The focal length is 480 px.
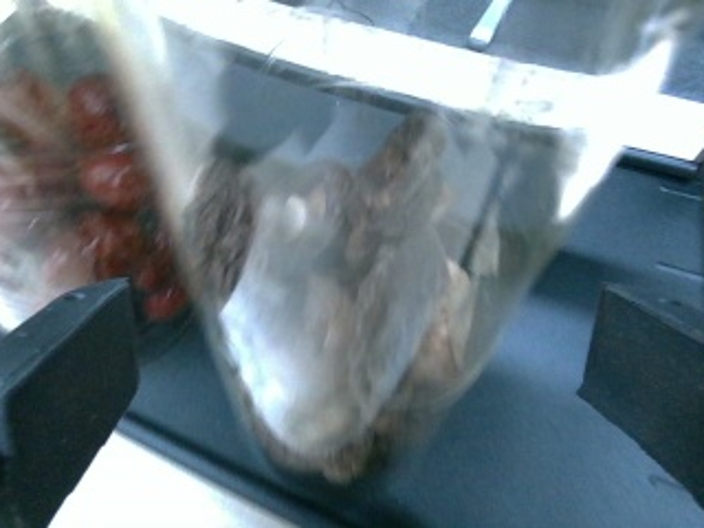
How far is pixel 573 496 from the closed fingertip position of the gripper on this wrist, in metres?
0.09

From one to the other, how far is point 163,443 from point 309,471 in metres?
0.05

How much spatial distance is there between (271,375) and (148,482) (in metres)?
0.05

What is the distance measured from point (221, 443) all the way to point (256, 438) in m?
0.01

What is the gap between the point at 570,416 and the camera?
159 millimetres

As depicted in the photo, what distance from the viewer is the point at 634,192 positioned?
0.22 meters

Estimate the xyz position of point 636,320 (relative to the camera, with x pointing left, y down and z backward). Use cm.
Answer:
(-4.8, 0.9, -8.3)

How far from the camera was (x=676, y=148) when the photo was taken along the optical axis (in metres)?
0.25

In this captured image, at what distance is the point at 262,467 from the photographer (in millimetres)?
148

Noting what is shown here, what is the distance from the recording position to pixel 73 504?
14.0cm

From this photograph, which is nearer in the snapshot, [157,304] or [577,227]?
[157,304]

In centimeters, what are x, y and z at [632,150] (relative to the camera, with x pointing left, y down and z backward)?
(-13.0, -5.3, -23.2)

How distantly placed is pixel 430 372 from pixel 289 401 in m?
0.05

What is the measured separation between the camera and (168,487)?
14.5 centimetres

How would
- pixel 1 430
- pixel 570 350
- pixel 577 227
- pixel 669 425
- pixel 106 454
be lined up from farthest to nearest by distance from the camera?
pixel 577 227 > pixel 570 350 > pixel 106 454 > pixel 669 425 > pixel 1 430

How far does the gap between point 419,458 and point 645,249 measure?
130 millimetres

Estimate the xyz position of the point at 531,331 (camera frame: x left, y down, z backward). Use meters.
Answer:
(-0.065, 0.024, -0.178)

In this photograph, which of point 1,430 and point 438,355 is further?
point 438,355

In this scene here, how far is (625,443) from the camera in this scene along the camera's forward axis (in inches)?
6.07

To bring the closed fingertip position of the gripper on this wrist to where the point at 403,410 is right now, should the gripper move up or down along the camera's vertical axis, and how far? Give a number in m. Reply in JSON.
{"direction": "down", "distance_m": 0.039}

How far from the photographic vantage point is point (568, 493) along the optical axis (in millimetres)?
144

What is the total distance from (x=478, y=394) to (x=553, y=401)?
24 millimetres

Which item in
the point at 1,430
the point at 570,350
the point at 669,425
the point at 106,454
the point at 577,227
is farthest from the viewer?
the point at 577,227

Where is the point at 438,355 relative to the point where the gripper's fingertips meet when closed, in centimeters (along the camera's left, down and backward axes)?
(-2.9, 2.3, -5.4)

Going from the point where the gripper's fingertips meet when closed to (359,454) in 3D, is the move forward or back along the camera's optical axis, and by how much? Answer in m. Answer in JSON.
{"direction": "forward", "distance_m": 0.036}

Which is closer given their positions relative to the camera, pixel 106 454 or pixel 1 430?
pixel 1 430

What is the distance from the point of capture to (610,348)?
8.9 cm
